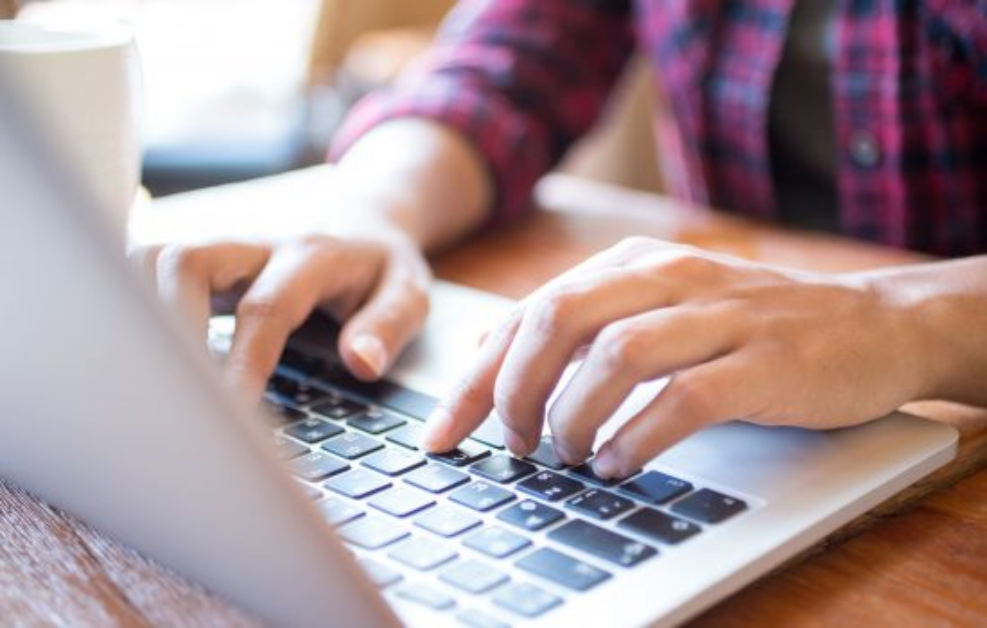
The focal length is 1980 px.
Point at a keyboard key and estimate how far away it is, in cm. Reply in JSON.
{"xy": [602, 542], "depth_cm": 49.8}
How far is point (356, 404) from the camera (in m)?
0.594
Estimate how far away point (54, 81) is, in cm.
55.8
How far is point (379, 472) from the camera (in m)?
0.540
